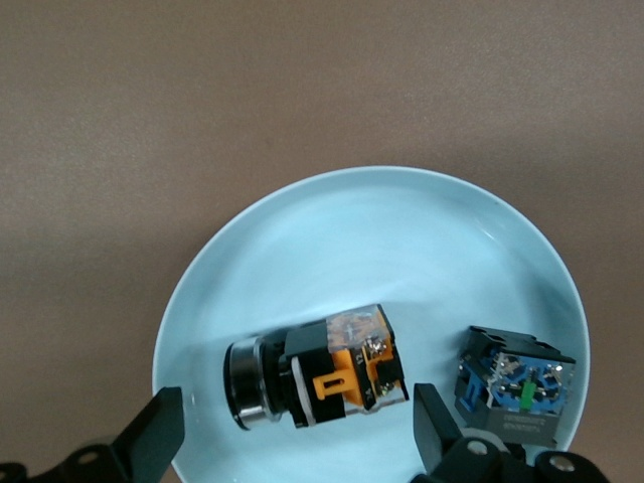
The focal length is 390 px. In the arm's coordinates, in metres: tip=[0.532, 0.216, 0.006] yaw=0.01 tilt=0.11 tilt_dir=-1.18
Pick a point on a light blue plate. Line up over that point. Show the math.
Light blue plate: pixel (403, 242)
Spot straight below the gripper: (300, 393)
Error right in the image ≈ 0.047 m
Error up in the image ≈ 0.061 m
Image right, in the arm's axes = (cos(yaw), sin(yaw)) = (cos(0.01), sin(0.01)) = (1.000, 0.010)
Image up, in the arm's axes = (-sin(yaw), cos(yaw)) = (-0.010, 1.000)
Move = error right × image right + error up × image up = 0.047 × (1.000, 0.010) + 0.061 × (-0.010, 1.000) = (0.046, 0.061) m
Target = tip + move = (0.532, 0.216) + (0.046, 0.061) = (0.578, 0.277) m
Length of the move = √(0.046² + 0.061²) = 0.076 m
Lined up already (within 0.02 m)? 0.076 ≥ 0.02, so no
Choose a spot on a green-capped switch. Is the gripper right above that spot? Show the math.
Green-capped switch: pixel (516, 387)
Spot straight below the gripper: (300, 393)
Error right in the image ≈ 0.088 m
Error up in the image ≈ 0.004 m
Image right, in the arm's axes = (cos(yaw), sin(yaw)) = (cos(0.01), sin(0.01)) = (1.000, 0.010)
Image up, in the arm's axes = (-sin(yaw), cos(yaw)) = (-0.010, 1.000)
Move = error right × image right + error up × image up = 0.088 × (1.000, 0.010) + 0.004 × (-0.010, 1.000) = (0.088, 0.005) m
Target = tip + move = (0.532, 0.216) + (0.088, 0.005) = (0.620, 0.221) m
Length of the move = √(0.088² + 0.005²) = 0.088 m
Lined up (within 0.02 m)? 0.088 ≥ 0.02, so no
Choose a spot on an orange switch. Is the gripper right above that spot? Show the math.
Orange switch: pixel (322, 367)
Spot straight below the gripper: (300, 393)
Error right in the image ≈ 0.009 m
Error up in the image ≈ 0.020 m
Image right, in the arm's axes = (cos(yaw), sin(yaw)) = (cos(0.01), sin(0.01)) = (1.000, 0.010)
Image up, in the arm's axes = (-sin(yaw), cos(yaw)) = (-0.010, 1.000)
Move = error right × image right + error up × image up = 0.009 × (1.000, 0.010) + 0.020 × (-0.010, 1.000) = (0.009, 0.020) m
Target = tip + move = (0.532, 0.216) + (0.009, 0.020) = (0.541, 0.236) m
Length of the move = √(0.009² + 0.020²) = 0.022 m
Lined up (within 0.02 m)? 0.022 ≥ 0.02, so no
